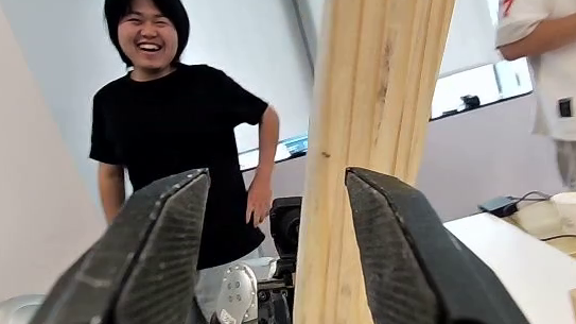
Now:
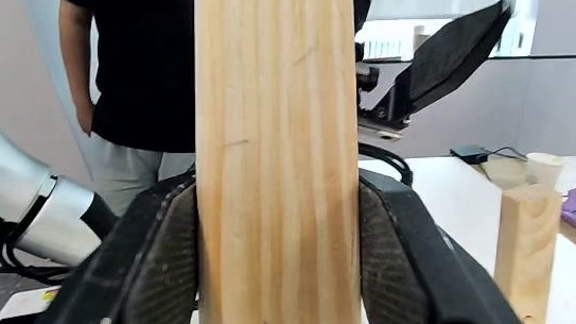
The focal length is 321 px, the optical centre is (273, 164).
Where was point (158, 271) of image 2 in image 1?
on the gripper
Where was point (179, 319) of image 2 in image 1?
on the gripper
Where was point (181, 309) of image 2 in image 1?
on the gripper
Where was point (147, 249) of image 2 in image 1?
on the gripper
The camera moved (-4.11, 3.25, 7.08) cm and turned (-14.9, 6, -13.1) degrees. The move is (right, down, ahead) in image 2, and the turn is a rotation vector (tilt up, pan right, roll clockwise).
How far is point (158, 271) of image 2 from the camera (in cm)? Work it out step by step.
Same point in image 1: it moves with the camera, so can't triangulate
Estimated depth ≈ 6.2 cm
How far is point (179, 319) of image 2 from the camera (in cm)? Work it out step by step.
Same point in image 1: it moves with the camera, so can't triangulate
Estimated depth ≈ 7.2 cm
